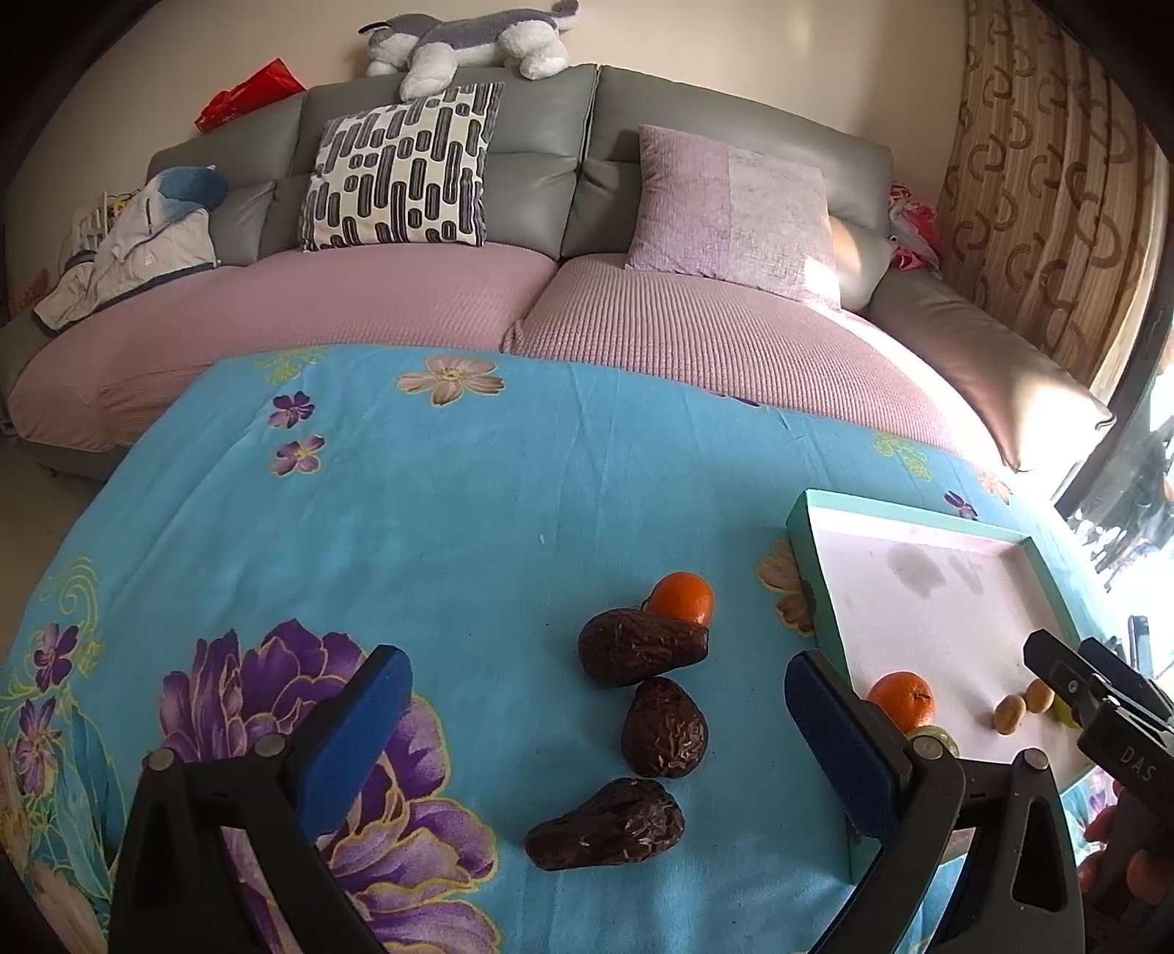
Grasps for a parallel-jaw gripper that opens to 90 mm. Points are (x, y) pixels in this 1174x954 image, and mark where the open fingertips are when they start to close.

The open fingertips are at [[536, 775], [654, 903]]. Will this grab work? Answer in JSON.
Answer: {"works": true}

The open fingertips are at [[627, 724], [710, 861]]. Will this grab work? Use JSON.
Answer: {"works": false, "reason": "slips"}

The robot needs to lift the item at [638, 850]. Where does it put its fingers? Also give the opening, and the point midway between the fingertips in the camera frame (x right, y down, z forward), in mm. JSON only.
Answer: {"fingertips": [[566, 774], [634, 892]], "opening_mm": 55, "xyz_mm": [2, 119, 139]}

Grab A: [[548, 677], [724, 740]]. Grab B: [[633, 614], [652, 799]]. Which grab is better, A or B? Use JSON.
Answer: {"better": "A", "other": "blocked"}

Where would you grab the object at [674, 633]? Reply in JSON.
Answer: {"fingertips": [[544, 661], [726, 747]]}

